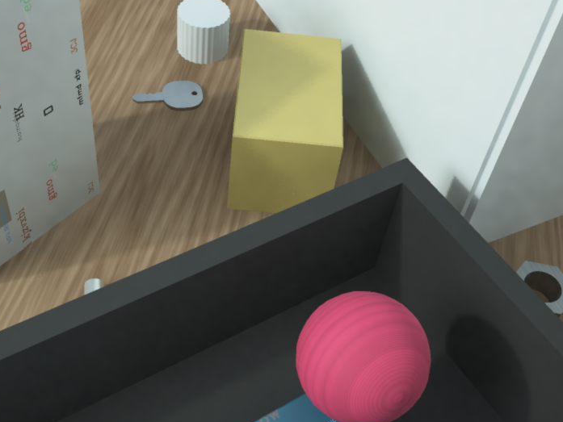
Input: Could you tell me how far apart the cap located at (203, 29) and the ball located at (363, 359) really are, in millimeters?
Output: ~298 millimeters
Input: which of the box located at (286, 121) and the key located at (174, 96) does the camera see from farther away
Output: the key
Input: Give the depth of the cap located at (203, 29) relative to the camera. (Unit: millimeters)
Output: ~538 millimeters
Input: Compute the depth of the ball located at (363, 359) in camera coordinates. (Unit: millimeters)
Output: ~315 millimeters
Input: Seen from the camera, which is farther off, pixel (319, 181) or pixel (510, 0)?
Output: pixel (319, 181)
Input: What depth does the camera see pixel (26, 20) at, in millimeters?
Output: ~353 millimeters
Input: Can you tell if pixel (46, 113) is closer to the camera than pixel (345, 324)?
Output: no
